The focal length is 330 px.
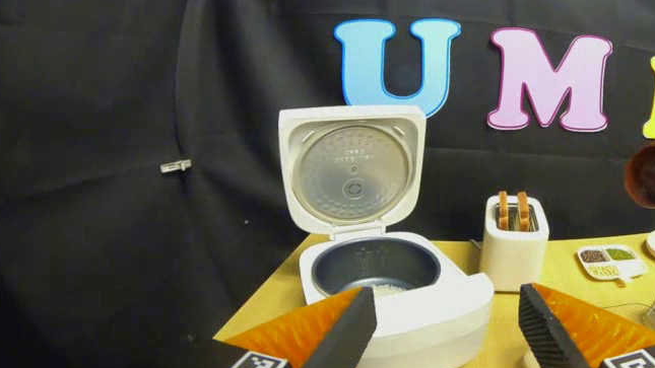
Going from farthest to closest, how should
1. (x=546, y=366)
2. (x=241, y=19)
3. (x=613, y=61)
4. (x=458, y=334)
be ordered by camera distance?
(x=241, y=19), (x=613, y=61), (x=458, y=334), (x=546, y=366)

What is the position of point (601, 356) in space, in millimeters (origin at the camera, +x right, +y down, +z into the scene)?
(72, 65, 59)

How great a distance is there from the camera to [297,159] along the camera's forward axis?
51.0 cm

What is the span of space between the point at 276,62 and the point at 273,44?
0.197 feet

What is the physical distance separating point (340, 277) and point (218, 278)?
0.690 metres

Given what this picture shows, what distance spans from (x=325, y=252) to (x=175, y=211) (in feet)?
2.047

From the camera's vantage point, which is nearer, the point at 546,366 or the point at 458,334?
the point at 546,366

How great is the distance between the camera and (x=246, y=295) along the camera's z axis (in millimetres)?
1122

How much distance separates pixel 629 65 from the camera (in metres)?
0.538

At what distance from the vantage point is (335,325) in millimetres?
118

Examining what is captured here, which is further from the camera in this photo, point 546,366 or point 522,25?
point 522,25

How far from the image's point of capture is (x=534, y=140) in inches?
27.99

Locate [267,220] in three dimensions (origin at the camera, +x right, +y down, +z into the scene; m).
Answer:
(-0.199, 0.134, 1.042)

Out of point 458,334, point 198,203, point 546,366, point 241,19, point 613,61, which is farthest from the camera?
point 198,203

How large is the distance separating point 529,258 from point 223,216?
90.2cm

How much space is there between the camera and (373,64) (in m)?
0.768

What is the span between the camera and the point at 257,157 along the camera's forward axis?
96.5 cm

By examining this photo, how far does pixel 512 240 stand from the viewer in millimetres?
521

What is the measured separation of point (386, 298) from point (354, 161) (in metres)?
0.257

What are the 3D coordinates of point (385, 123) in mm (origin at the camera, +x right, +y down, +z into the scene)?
(89, -108, 494)

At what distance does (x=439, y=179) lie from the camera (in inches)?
32.60

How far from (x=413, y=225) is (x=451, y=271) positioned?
44.4 centimetres

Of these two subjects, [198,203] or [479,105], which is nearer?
[479,105]
